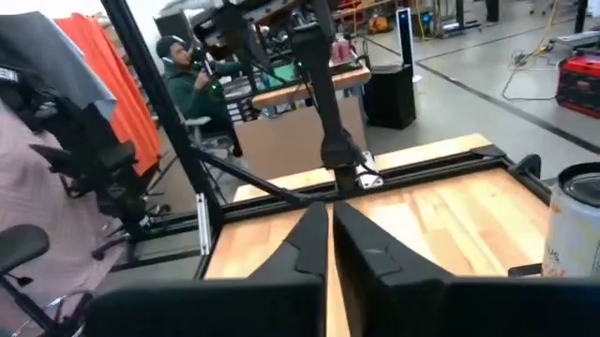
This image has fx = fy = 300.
As for the surface at (x=367, y=272) and the surface at (x=363, y=186), the farther away is the surface at (x=363, y=186).
As for the surface at (x=448, y=127) and the surface at (x=16, y=257), the farther away is the surface at (x=448, y=127).
As for the surface at (x=506, y=134) and the surface at (x=110, y=112), the farther away is the surface at (x=110, y=112).
Measured from the camera, the surface at (x=57, y=227) is 2.09 meters away.
Straight-line distance, the surface at (x=110, y=112) to the surface at (x=57, y=227): 1.25 meters.
The surface at (x=16, y=257) and the surface at (x=448, y=127) are 2.99 meters apart.
